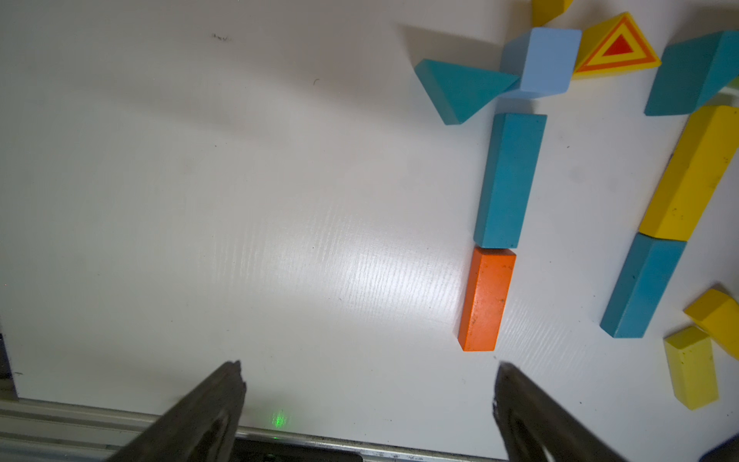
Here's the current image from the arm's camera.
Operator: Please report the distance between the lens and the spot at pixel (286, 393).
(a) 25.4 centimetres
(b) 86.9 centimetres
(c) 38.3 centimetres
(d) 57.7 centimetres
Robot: a
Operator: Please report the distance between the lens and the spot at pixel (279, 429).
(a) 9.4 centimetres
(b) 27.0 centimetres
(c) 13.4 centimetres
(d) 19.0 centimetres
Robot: b
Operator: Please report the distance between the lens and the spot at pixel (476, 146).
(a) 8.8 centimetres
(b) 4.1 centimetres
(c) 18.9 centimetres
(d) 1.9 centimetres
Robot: c
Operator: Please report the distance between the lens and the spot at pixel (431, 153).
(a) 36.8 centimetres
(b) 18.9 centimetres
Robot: b
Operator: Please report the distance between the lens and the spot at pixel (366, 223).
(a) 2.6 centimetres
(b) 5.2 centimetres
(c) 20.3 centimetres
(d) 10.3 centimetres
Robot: c
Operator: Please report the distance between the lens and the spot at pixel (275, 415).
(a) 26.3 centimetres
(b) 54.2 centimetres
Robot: a
